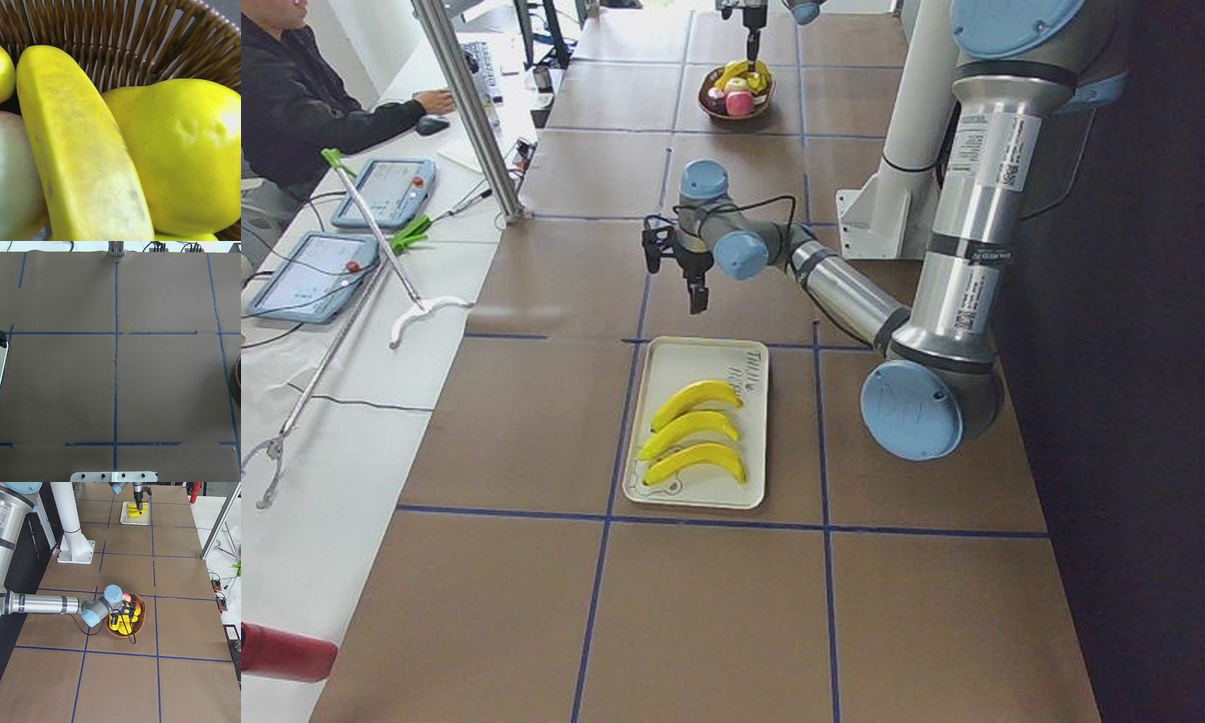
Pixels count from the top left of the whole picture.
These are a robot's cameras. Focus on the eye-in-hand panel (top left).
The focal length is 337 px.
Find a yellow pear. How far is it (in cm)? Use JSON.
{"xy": [181, 151], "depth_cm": 14.2}
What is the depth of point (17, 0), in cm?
19.9
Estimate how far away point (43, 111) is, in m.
0.14
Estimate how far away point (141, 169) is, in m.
0.15
